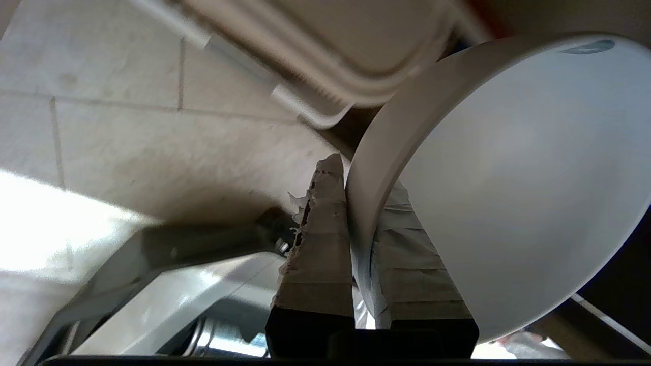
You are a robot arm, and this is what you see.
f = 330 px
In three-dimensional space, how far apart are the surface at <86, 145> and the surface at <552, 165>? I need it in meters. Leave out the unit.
0.659
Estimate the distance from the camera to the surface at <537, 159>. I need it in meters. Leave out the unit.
0.132
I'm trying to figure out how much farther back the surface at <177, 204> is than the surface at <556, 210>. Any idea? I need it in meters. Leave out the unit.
0.522
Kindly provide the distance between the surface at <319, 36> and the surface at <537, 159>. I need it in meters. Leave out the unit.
0.169
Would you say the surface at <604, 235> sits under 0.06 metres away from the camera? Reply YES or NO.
NO
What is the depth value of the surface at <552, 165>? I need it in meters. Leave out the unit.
0.131
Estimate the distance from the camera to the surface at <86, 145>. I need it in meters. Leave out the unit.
0.557
